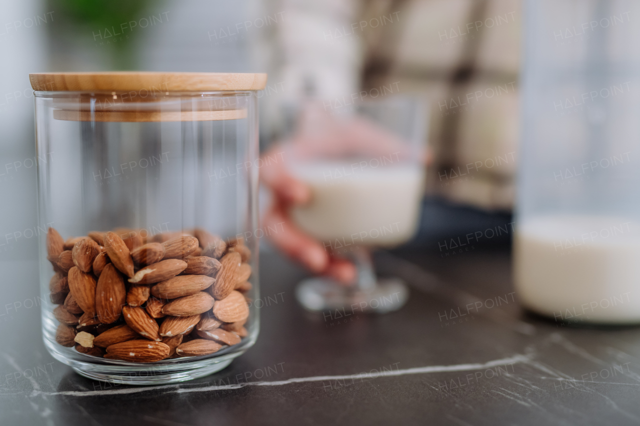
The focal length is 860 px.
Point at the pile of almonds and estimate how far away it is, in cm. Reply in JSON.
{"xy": [148, 293], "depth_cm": 35.6}
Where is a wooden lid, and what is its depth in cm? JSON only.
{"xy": [146, 81], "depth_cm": 34.5}
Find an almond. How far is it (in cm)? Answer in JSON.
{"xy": [138, 351], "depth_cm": 35.6}
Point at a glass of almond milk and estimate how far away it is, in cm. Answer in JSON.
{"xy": [363, 200], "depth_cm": 55.9}
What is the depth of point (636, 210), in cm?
46.4
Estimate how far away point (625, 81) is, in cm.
45.8
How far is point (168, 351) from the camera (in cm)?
35.8
